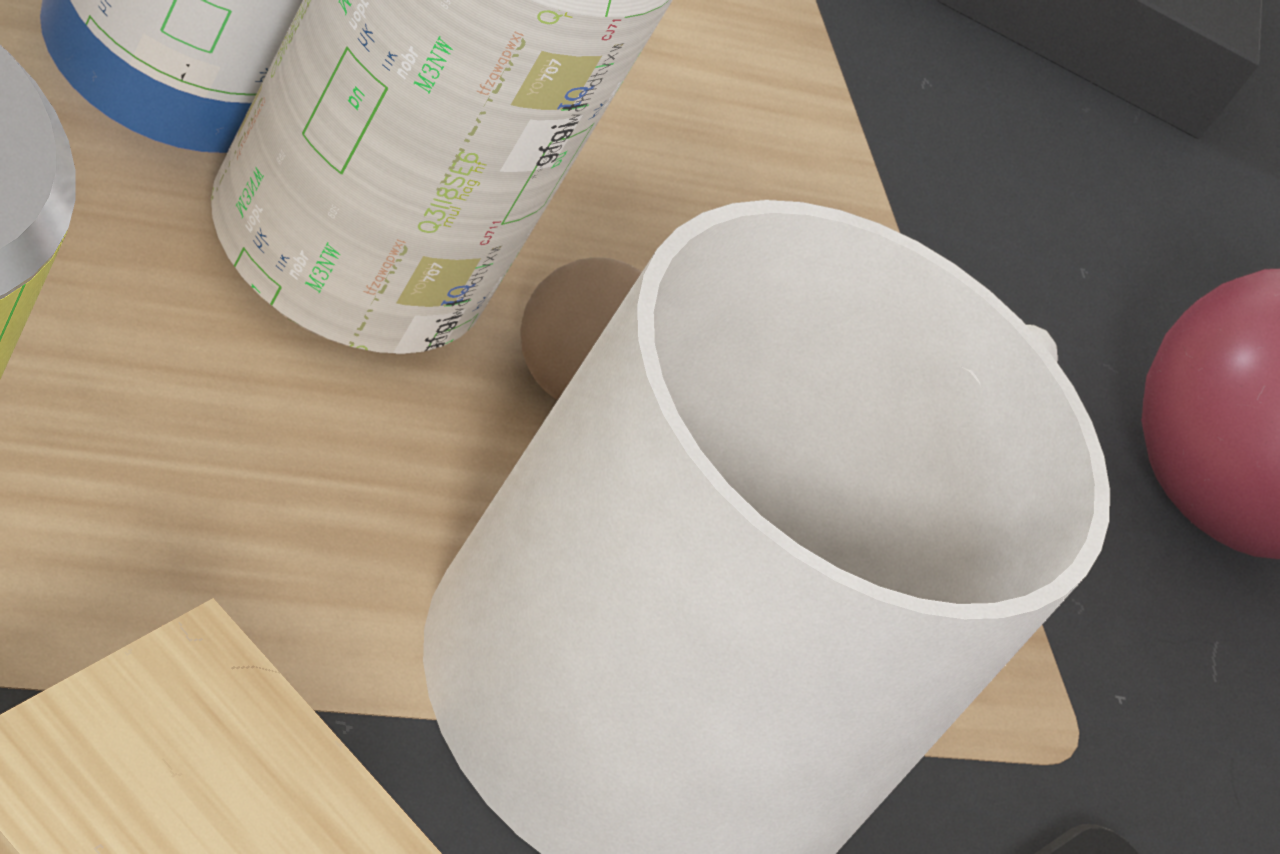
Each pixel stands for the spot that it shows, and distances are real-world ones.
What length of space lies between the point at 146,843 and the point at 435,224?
16.8 cm

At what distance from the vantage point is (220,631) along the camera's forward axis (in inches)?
17.68

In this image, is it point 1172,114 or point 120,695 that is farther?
point 1172,114

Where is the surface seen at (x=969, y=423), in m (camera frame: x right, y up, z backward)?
(0.061, 0.001, -0.539)

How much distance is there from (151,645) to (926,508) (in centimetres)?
16.9

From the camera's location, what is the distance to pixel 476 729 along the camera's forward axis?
0.521 meters

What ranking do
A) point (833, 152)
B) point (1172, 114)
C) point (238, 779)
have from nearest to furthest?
point (238, 779) < point (833, 152) < point (1172, 114)

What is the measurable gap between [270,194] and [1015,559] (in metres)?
0.158

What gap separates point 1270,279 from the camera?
0.642 meters

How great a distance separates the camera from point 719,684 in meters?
0.483

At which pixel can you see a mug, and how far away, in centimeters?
(701,618), 47.7 centimeters

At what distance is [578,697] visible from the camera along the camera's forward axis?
500mm

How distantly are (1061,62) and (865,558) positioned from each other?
243mm

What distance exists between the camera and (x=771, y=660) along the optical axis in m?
0.476

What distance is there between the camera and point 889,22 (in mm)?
745

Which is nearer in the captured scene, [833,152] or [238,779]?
[238,779]

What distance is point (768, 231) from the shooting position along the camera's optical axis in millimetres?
520

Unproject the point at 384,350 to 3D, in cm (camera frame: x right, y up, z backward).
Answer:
(-5.0, 1.5, -57.7)
